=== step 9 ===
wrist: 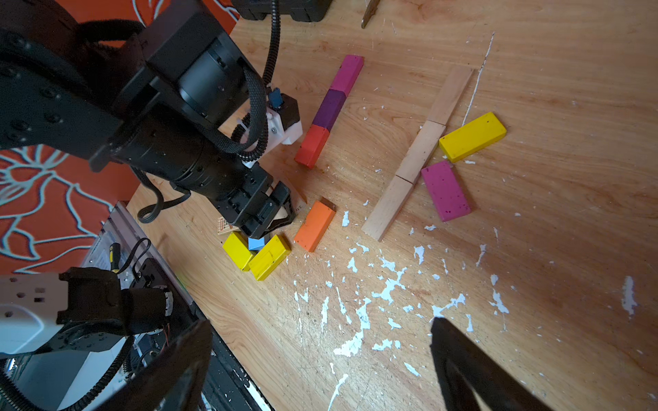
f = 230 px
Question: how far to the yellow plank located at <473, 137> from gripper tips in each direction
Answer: Right 0.169 metres / up 0.032 metres / forward 0.203 metres

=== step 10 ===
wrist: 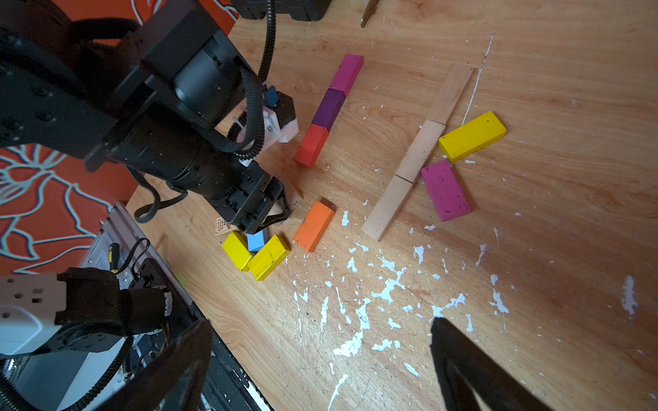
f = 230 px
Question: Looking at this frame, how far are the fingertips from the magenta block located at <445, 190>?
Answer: 0.219 metres

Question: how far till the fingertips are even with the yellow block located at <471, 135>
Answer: 0.204 metres

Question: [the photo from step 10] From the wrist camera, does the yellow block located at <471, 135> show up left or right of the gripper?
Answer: Right

